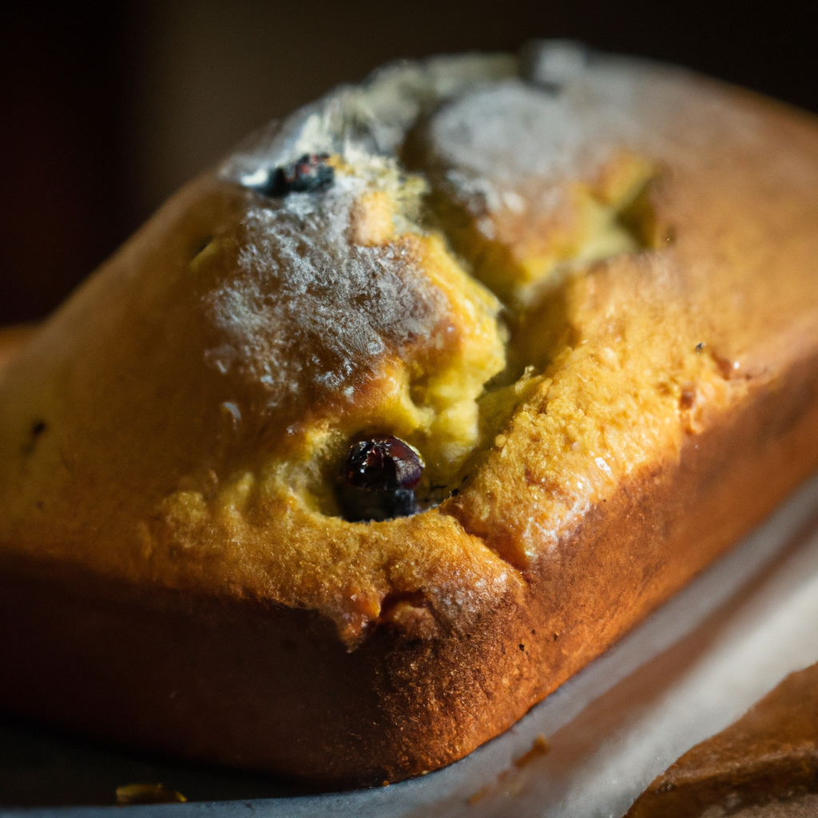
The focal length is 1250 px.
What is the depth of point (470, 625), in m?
0.153
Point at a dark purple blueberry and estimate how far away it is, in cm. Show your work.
Position in the image: (379, 479)
Edge pixels: (350, 519), (407, 443)
Size in the image = √((407 − 350)² + (519 − 443)²) = 95 px
Actual size ≈ 1.2 cm
Depth = focal length × actual size ÷ size in the image = 1250 × 1.2 ÷ 95 = 15.8 cm
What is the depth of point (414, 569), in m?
0.152
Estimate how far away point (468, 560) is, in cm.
15.3
